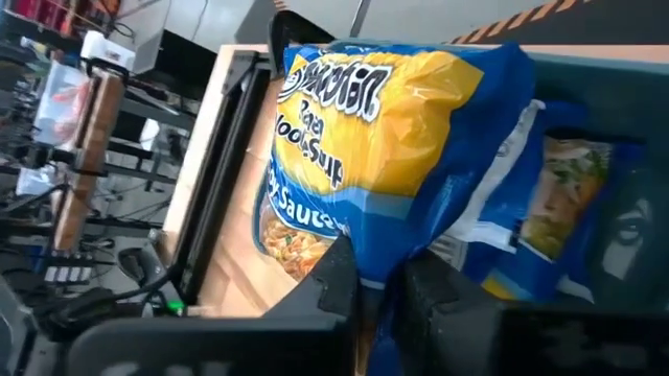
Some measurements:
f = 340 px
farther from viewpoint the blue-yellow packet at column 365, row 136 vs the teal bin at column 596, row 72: The teal bin.
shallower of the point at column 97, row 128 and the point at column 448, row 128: The point at column 448, row 128.
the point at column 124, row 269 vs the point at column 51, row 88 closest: The point at column 124, row 269.
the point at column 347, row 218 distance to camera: 9.1 cm.
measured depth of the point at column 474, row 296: 6.3 cm.
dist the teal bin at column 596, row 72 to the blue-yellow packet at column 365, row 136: 8.9 cm.
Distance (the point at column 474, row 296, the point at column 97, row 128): 178.5 cm.
